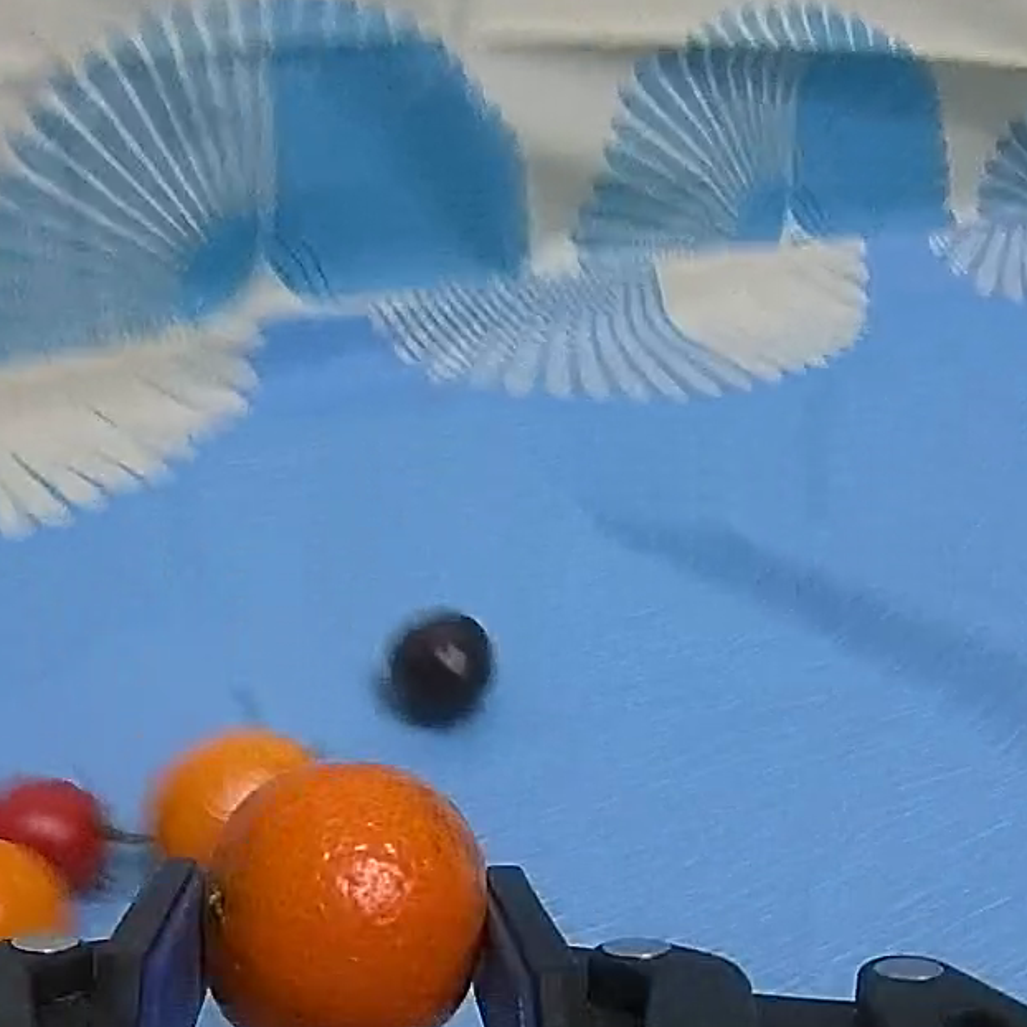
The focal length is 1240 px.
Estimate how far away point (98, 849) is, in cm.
27.0
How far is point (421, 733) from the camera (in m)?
0.309
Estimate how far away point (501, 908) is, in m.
0.125
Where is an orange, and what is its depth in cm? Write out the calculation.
Location: (350, 879)
Edges: (212, 910), (482, 920)
Span in the image = sqrt((482 - 212)^2 + (920 - 910)^2) = 270 px
True span: about 2.9 cm
Depth = focal length * true span / span in the image = 1240 * 2.9 / 270 = 13.3 cm
